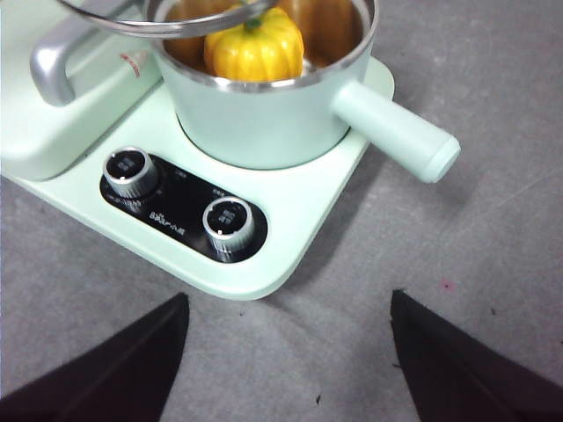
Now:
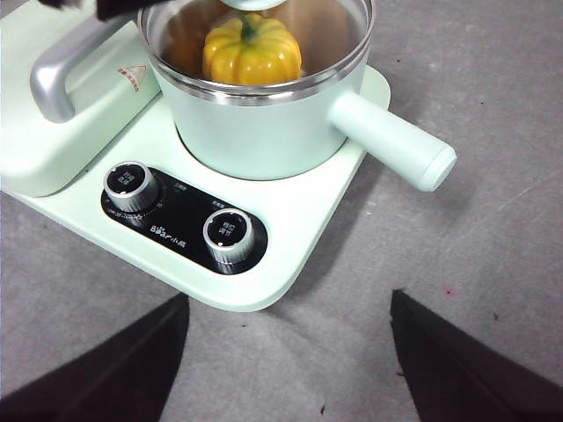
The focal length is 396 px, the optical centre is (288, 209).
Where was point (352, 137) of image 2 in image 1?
[355, 127]
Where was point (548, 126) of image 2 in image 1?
[551, 123]
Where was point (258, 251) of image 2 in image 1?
[257, 240]
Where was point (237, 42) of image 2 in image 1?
[239, 31]
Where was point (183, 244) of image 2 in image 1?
[182, 232]
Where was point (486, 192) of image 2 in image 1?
[486, 188]
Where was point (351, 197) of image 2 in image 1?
[352, 189]
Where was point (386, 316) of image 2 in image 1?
[384, 308]
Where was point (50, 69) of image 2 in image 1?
[50, 51]
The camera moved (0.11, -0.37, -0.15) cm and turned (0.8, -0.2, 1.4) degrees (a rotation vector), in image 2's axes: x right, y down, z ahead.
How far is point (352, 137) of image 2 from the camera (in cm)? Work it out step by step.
In image 1: (355, 127)
Lens distortion: small
Corrected for the turn = (355, 127) rotated by (-0.8, 0.2, -1.4) degrees = (354, 131)
Parallax in y = 131 - 137 = -6 px, too small to triangulate
Estimated depth ~ 26.5 cm
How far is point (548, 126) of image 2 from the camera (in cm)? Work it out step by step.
In image 1: (551, 123)
Lens distortion: small
Corrected for the turn = (551, 123) rotated by (-0.8, 0.2, -1.4) degrees = (550, 122)
Parallax in y = 122 - 126 = -4 px, too small to triangulate
Estimated depth ~ 40.3 cm
